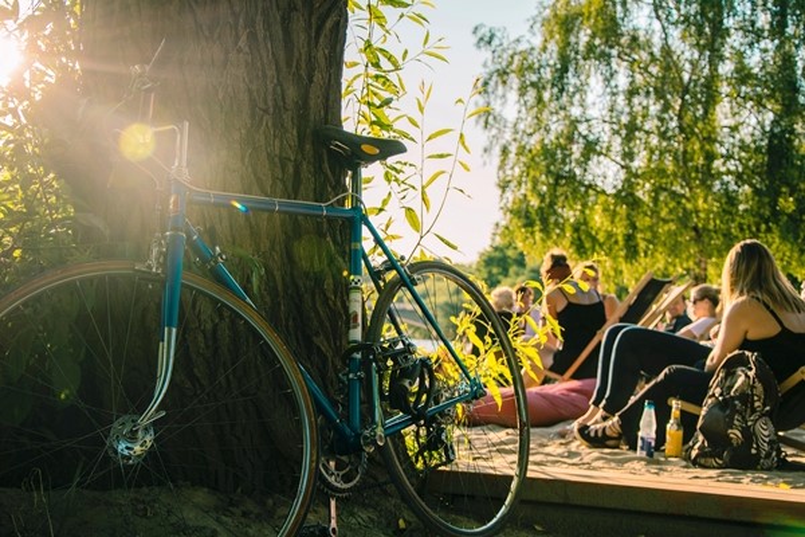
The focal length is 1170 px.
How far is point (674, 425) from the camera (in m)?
6.293
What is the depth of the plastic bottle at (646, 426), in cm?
622.9
